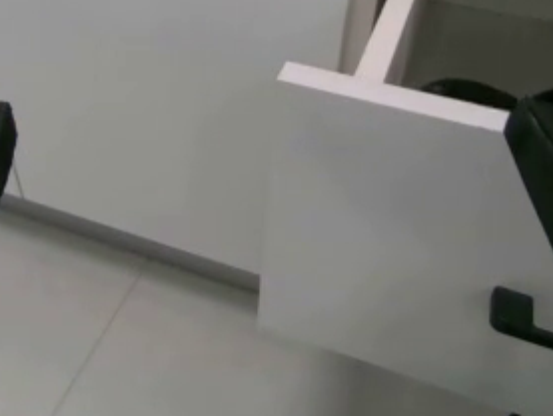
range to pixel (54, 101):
66.0 cm
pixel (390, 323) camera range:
42.6 cm
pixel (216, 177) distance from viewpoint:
66.0 cm
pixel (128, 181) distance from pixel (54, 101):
11.6 cm
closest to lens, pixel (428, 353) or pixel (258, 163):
pixel (428, 353)
